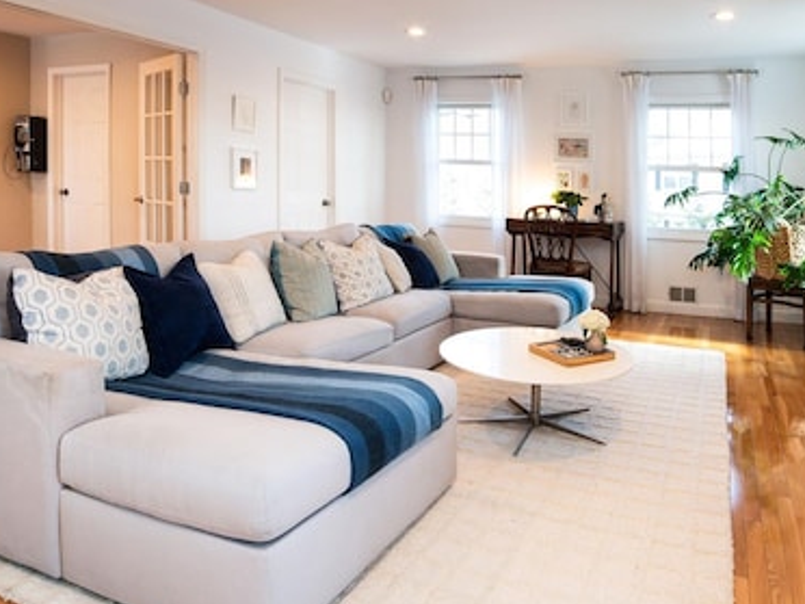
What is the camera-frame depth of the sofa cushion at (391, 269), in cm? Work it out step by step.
Edge pixels: (374, 239), (401, 293)
True span across the view ≈ 40.2 cm
Span in the image = √((401 − 374)² + (293 − 239)²) = 60 px
Focal length ≈ 710 px
Depth = focal length × true span / span in the image = 710 × 40.2 / 60 = 475.7 cm
